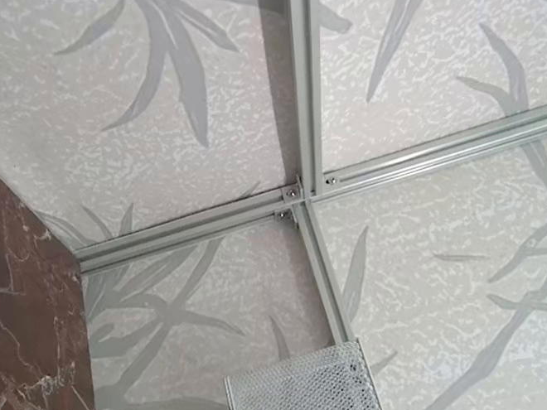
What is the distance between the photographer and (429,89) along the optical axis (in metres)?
0.819

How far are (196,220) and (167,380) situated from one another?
0.787 ft

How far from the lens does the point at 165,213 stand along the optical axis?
87.8 cm

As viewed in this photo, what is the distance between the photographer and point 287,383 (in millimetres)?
721

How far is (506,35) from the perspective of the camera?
30.42 inches

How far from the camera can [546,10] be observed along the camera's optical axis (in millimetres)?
757

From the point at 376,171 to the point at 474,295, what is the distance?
22.5 cm

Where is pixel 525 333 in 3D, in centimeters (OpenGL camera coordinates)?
(33.8, -17.0, -79.2)

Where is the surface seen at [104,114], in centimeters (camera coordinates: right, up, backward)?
(-20.8, 9.9, -67.4)

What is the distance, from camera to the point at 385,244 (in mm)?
868

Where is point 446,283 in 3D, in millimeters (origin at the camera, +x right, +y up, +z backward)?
(244, -112, -832)

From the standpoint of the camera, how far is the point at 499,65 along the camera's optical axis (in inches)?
32.18

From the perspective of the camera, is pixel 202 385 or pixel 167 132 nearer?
pixel 167 132

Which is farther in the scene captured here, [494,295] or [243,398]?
[494,295]

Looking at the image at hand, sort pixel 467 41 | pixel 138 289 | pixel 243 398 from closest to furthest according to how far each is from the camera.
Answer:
pixel 243 398 → pixel 467 41 → pixel 138 289

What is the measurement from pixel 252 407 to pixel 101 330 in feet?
0.951

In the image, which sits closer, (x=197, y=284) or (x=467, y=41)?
(x=467, y=41)

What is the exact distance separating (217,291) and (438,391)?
0.344 m

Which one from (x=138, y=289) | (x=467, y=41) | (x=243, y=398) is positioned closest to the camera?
(x=243, y=398)

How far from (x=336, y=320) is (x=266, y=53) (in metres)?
0.351

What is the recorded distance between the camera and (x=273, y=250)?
2.903 feet

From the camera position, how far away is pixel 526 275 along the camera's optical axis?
0.828 m

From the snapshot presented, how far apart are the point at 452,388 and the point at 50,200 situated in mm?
605
